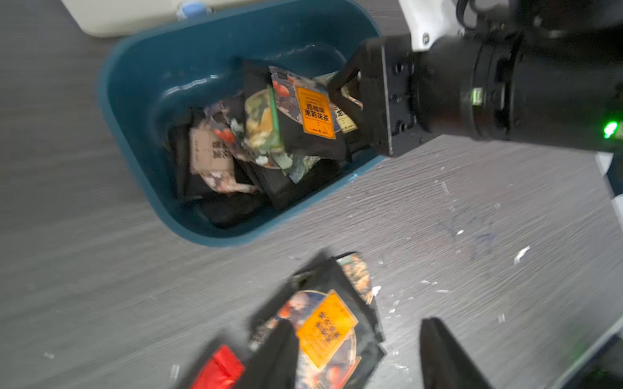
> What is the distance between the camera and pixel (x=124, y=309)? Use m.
0.247 meters.
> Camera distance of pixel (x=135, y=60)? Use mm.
229 millimeters.
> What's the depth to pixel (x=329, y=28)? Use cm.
30.3 centimeters.
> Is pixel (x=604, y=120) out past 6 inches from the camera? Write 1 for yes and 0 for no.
0
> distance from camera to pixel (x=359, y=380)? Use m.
0.265 meters.
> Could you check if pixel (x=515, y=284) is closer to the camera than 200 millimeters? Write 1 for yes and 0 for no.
0
